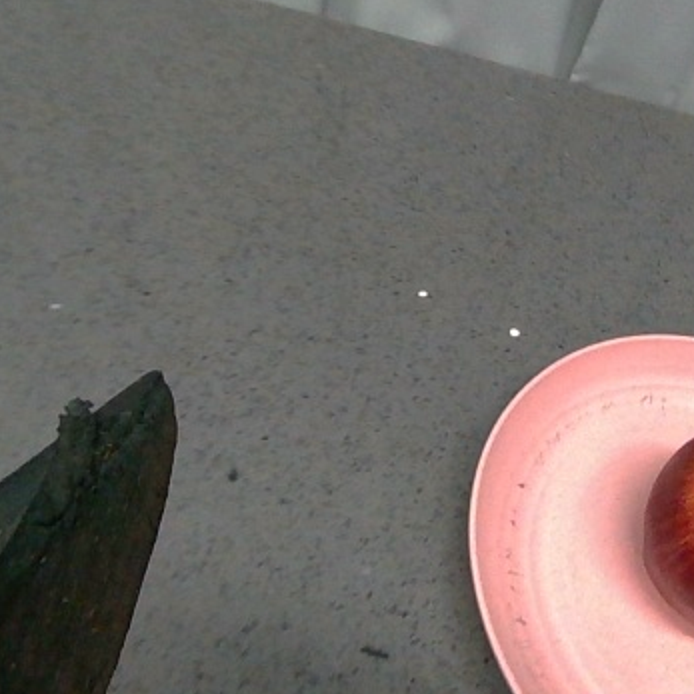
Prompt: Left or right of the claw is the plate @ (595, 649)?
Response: Right, no doubt.

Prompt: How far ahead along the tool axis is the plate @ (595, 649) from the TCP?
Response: 11.3 centimetres forward.

